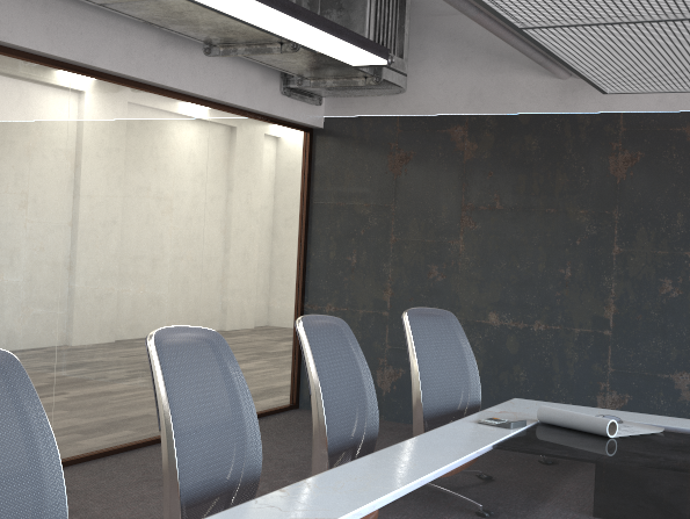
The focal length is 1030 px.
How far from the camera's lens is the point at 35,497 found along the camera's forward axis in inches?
93.8

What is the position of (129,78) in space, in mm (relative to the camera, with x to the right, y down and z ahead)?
(-1385, -1163, 6511)

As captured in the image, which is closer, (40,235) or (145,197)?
(40,235)

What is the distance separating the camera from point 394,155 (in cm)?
860

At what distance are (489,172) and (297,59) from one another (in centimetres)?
209

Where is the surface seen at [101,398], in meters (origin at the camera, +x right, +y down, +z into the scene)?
(-1.56, 0.89, 6.52)

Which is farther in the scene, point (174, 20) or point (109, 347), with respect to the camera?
point (109, 347)

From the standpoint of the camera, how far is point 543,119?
8080 millimetres

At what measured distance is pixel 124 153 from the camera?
6597 millimetres

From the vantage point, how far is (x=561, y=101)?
8020 millimetres

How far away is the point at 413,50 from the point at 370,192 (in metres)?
1.22

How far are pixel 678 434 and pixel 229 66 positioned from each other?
4.40m

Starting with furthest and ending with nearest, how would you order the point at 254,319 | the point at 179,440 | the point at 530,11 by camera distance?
the point at 254,319 → the point at 530,11 → the point at 179,440

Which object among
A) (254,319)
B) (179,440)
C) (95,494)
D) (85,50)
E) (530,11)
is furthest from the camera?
(254,319)

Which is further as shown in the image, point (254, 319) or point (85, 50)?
point (254, 319)

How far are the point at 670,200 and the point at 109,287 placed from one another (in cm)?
410

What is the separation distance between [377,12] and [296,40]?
5.67 ft

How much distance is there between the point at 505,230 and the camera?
8.20m

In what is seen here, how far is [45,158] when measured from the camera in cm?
592

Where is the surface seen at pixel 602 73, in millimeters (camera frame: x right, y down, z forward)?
(1211, -877, 4923)

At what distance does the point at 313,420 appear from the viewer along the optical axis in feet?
12.4

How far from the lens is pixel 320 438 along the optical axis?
3.76 metres

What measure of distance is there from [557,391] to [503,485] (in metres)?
5.00
